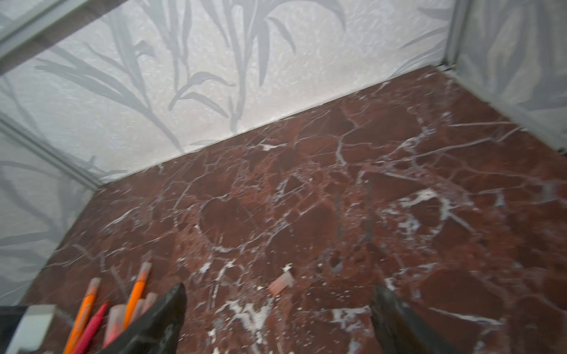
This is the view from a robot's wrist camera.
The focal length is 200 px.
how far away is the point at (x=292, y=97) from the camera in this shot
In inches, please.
22.7 inches.
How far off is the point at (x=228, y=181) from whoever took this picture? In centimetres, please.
48.9 centimetres.
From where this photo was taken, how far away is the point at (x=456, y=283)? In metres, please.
0.231 metres.
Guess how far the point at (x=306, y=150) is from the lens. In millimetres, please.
459 millimetres.
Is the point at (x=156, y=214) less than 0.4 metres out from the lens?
Nope.
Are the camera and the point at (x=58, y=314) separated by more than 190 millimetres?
Yep.
